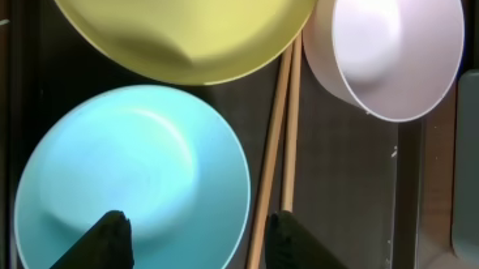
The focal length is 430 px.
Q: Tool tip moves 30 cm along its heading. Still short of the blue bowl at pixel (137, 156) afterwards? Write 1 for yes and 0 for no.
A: 0
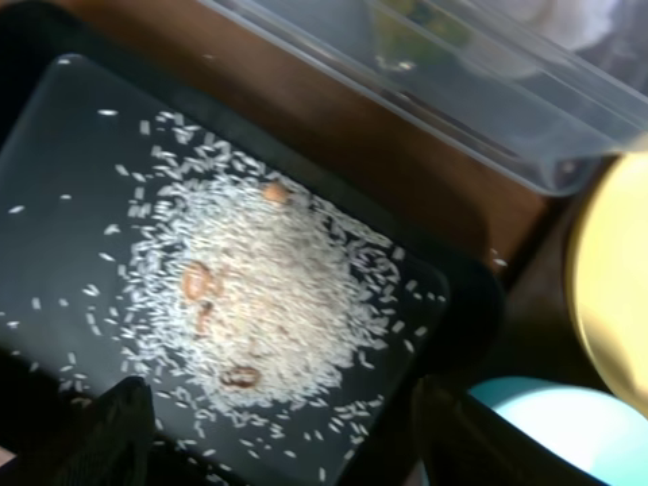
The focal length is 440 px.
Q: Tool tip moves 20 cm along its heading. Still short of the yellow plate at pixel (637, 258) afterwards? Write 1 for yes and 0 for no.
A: 0
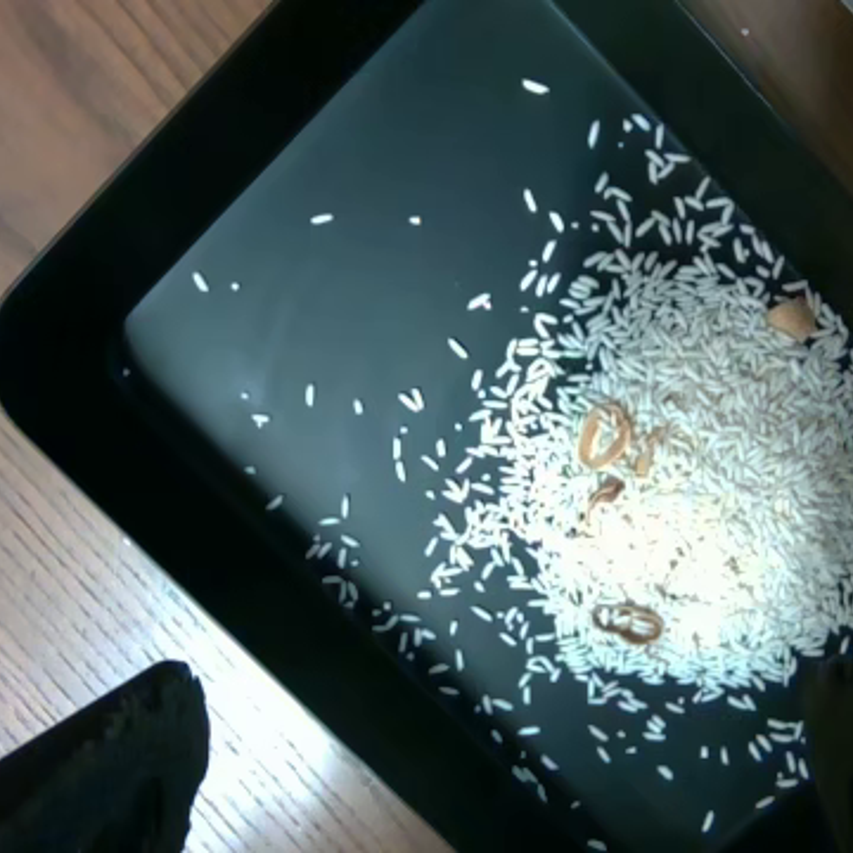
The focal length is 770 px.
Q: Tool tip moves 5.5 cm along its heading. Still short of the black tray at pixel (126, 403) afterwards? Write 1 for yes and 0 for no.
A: 1
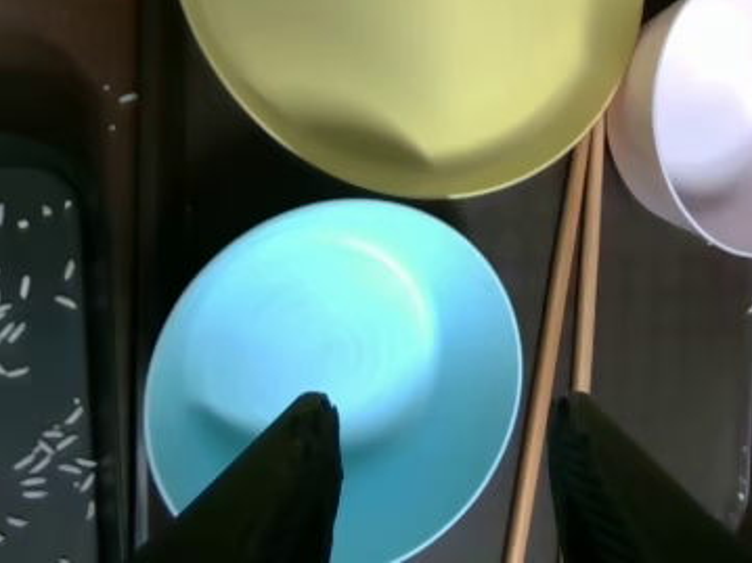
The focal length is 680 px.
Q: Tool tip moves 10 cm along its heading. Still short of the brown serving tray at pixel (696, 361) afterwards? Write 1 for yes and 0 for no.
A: 1
